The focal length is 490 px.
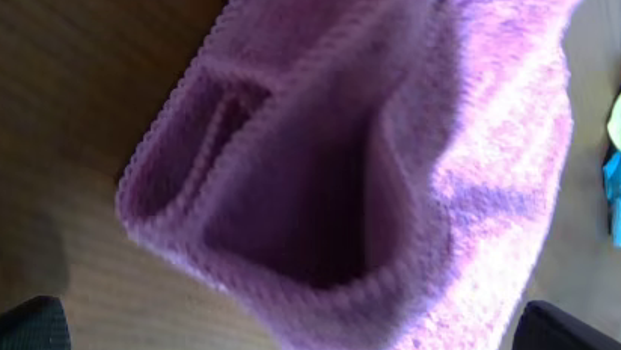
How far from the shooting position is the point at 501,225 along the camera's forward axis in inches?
6.23

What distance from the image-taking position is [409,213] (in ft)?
0.298

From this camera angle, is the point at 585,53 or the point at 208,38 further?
the point at 585,53

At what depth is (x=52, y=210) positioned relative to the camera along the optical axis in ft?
0.328

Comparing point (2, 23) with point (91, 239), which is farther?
point (91, 239)

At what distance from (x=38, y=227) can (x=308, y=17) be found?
0.230ft

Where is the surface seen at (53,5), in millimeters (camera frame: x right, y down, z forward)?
(-49, -32, 89)

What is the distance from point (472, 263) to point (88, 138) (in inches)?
4.46

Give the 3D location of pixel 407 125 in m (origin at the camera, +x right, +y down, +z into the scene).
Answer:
(0.020, -0.010, 0.103)

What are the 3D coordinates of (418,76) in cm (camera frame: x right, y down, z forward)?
(2.3, -2.1, 10.5)

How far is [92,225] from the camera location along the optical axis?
0.108 metres

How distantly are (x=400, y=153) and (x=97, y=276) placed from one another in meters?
0.074

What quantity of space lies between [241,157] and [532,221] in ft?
0.408

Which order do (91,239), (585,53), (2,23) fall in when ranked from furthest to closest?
(585,53) → (91,239) → (2,23)

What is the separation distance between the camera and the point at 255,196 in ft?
0.300

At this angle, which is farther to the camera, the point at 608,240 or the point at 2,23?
the point at 608,240

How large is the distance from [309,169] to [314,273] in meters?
0.022

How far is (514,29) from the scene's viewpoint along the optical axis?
123 mm

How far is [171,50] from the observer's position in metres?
0.110

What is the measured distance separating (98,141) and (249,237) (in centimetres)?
4.0

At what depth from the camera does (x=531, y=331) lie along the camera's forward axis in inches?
3.63

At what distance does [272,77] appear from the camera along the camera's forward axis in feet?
0.309

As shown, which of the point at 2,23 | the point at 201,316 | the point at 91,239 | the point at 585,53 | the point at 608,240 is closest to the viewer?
the point at 2,23
